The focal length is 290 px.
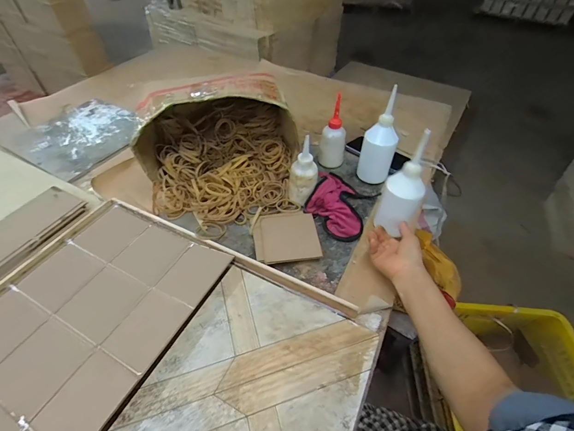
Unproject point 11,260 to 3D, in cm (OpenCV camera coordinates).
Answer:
(-49.1, 8.0, 52.0)

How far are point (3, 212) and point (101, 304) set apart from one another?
376mm

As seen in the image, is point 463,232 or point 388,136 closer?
point 388,136

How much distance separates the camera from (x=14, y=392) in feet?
1.335

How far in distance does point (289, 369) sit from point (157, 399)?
18.5 cm

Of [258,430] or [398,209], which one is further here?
[398,209]

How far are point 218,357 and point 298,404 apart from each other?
13.1 centimetres

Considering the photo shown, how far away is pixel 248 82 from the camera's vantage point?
0.574 m

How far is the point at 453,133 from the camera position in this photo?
71.53 inches

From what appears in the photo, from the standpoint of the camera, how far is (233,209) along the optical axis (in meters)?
0.596

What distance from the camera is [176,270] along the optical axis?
1.727 ft

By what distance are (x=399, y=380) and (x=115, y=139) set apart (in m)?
1.163

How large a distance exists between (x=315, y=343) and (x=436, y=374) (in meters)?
0.171

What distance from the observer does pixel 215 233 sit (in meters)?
0.576

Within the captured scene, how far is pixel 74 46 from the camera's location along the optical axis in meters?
1.019

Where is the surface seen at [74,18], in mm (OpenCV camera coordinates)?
(-704, -653, 966)

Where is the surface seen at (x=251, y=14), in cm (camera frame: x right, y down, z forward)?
(-19.2, -109.8, 159.9)

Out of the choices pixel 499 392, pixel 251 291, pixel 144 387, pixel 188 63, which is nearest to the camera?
pixel 499 392

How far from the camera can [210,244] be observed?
55.0 centimetres

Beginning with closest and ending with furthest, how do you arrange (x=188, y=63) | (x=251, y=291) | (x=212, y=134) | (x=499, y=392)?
(x=499, y=392), (x=251, y=291), (x=212, y=134), (x=188, y=63)

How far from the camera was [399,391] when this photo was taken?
97.7 cm

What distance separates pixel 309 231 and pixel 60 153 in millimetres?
700

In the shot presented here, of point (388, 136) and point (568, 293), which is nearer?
point (388, 136)
